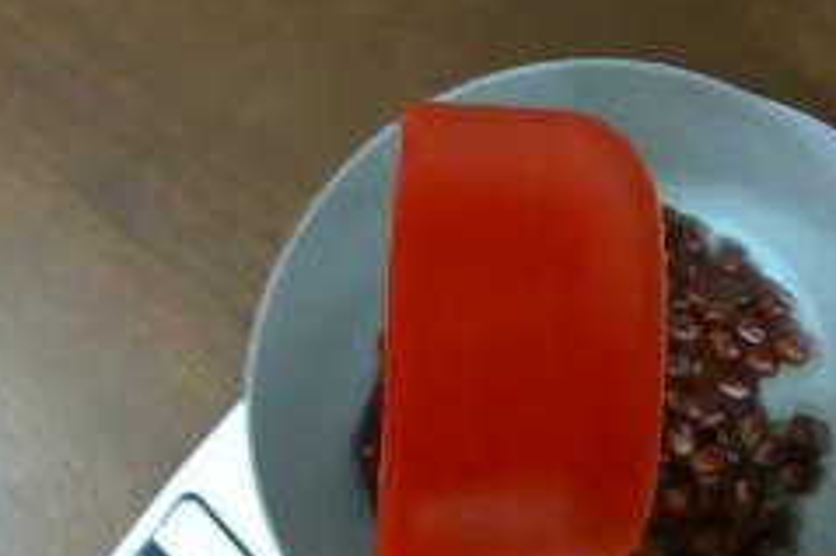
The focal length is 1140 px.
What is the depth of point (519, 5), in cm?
30.9
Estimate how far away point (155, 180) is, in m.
0.337
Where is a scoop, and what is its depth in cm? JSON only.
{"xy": [526, 218], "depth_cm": 10.3}
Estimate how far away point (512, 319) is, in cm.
9.9
